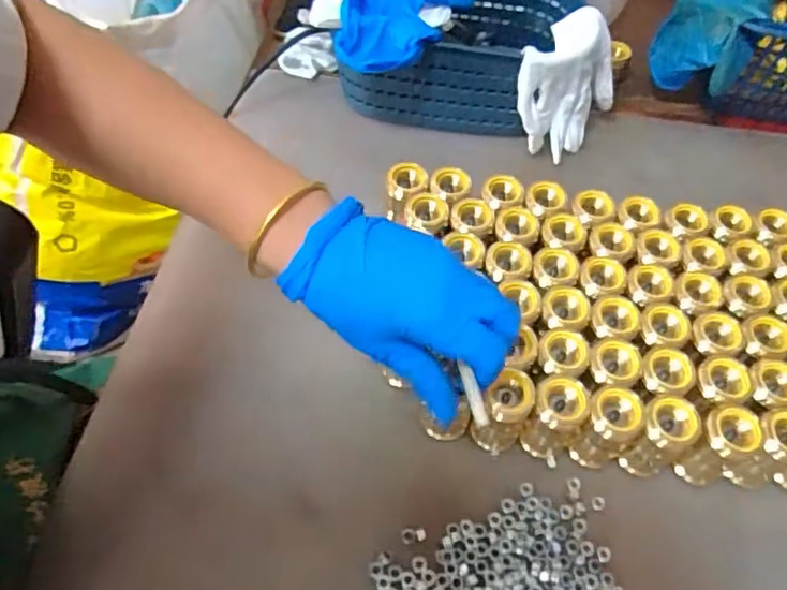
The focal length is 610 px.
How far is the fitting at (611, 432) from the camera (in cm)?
37.5
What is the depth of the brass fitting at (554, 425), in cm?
37.4
